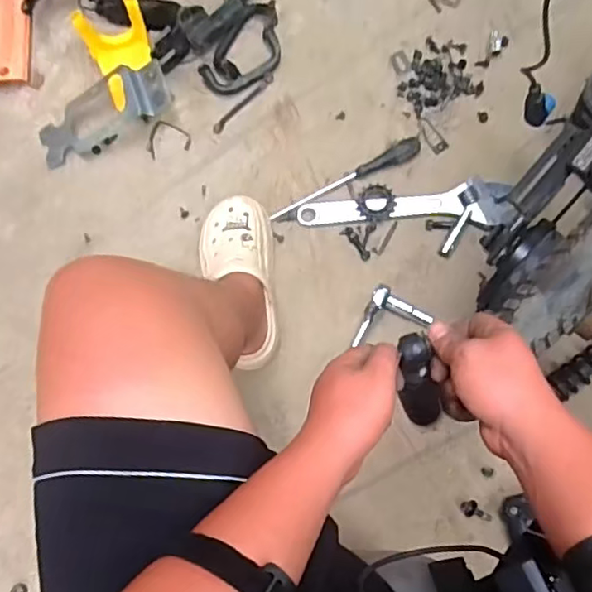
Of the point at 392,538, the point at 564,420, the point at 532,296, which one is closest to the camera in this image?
the point at 564,420

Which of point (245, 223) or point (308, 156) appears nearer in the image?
point (245, 223)

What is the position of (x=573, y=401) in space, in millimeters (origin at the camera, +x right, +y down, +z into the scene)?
(421, 161, 875)

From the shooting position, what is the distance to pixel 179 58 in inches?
43.66

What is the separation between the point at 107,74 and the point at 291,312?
1.791 feet

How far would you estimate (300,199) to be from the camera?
1034 millimetres

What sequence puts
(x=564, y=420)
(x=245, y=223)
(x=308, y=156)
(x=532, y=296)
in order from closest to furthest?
(x=564, y=420) < (x=532, y=296) < (x=245, y=223) < (x=308, y=156)

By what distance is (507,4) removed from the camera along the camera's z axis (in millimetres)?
1084

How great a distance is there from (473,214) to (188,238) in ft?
1.543

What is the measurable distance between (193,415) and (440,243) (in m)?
0.654

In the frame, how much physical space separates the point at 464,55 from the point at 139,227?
2.036 ft

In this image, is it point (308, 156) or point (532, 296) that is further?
point (308, 156)

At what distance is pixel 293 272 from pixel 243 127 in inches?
10.83

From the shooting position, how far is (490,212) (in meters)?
0.956

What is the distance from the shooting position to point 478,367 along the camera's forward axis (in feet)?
1.406

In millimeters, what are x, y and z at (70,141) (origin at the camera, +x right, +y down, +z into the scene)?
(-393, -261, 1119)

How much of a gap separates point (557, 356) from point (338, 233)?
0.400 meters

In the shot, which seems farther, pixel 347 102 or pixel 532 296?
pixel 347 102

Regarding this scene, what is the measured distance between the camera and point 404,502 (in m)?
0.875

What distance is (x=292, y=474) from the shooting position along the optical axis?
0.398 m

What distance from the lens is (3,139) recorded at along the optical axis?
1.147 metres

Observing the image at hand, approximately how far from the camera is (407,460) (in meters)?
0.872

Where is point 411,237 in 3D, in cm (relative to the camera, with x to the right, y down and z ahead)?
(18.8, -9.0, 98.5)
